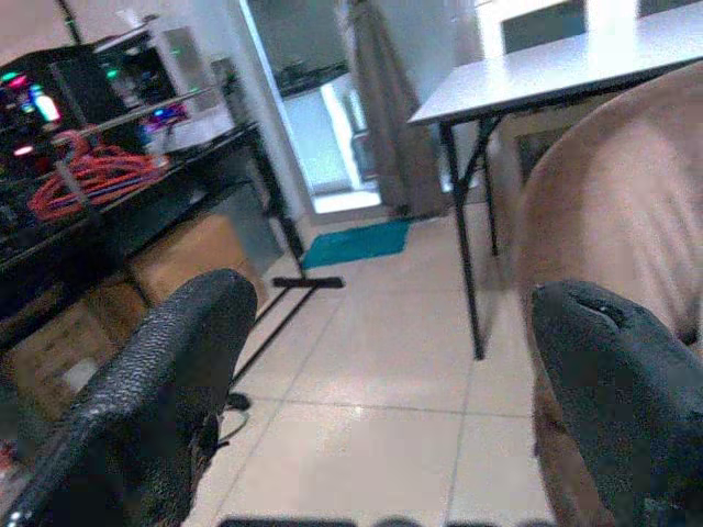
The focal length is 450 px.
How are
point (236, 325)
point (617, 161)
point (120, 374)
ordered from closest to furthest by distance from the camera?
1. point (120, 374)
2. point (236, 325)
3. point (617, 161)

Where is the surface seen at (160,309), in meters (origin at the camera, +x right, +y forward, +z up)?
(-0.033, 0.076, -0.008)

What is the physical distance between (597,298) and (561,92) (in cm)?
87.8

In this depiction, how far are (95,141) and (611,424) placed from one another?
1.355 meters

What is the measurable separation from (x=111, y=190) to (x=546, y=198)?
41.77 inches

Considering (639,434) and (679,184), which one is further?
(679,184)

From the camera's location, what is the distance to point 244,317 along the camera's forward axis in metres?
0.086

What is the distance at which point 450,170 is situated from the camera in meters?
1.001

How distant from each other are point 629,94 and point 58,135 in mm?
1189

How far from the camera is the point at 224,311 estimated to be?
75mm

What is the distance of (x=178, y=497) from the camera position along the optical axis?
0.068m

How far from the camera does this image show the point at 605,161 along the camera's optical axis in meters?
0.614

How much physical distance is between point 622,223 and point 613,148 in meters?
0.118

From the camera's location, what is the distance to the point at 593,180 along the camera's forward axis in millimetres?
598

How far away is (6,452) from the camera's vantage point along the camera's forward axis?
1.046 metres

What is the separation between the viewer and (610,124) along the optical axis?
656 mm

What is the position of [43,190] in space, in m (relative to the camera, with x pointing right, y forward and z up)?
(-0.780, 1.108, 0.181)

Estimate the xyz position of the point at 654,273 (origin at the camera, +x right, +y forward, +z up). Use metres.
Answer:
(0.402, 0.603, -0.015)

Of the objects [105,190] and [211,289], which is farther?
[105,190]

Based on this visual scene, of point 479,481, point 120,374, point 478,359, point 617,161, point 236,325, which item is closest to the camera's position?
point 120,374

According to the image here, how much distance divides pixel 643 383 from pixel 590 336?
1.2cm

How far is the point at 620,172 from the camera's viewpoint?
0.609m

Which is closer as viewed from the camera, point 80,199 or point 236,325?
point 236,325
